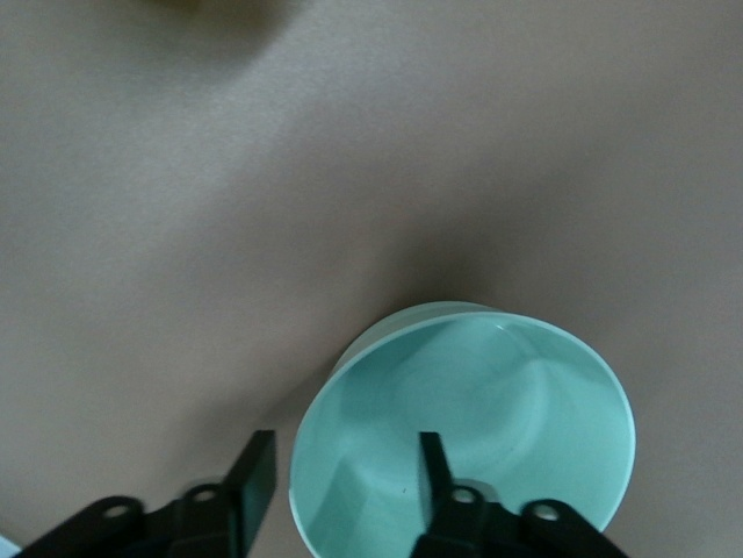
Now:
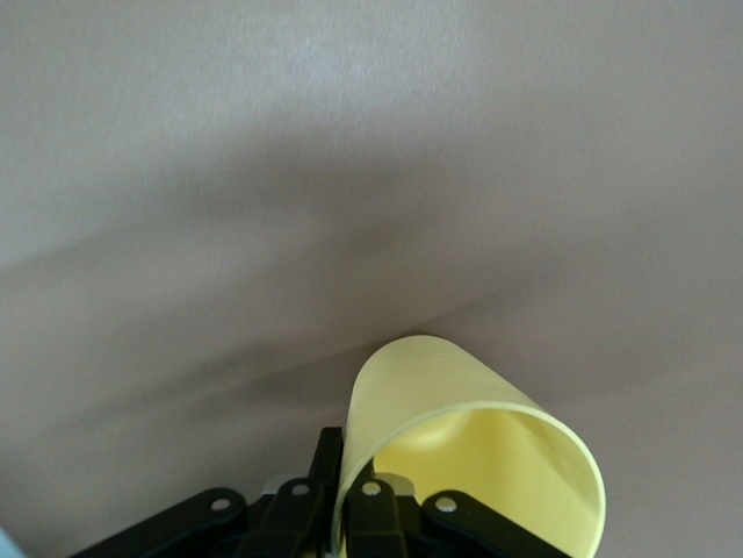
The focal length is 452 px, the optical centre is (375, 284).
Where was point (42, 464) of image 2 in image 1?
out of view
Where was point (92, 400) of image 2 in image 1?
out of view
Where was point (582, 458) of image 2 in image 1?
moved
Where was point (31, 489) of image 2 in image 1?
out of view
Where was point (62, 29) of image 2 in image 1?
out of view
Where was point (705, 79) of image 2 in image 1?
out of view
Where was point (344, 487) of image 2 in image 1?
on the gripper
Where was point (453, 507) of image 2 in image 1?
on the gripper
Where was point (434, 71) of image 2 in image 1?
out of view
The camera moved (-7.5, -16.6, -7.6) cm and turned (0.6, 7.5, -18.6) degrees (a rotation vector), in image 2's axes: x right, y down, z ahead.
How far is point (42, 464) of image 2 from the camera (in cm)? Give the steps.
In image 1: out of view, so can't triangulate
Estimated depth ≈ 19.8 cm
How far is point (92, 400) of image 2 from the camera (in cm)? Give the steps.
In image 1: out of view, so can't triangulate
Estimated depth ≈ 19.1 cm
